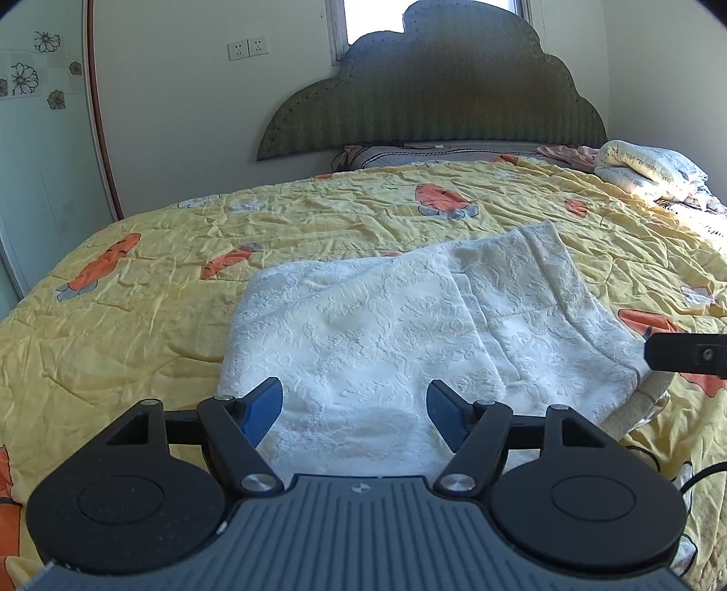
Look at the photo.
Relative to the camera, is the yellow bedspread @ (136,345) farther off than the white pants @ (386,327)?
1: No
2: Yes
2
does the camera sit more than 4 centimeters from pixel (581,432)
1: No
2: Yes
2
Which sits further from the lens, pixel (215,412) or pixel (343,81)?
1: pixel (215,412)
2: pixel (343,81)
2
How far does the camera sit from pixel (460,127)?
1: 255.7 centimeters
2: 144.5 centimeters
2
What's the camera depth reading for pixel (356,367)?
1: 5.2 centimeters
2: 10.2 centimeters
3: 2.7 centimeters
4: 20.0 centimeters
4
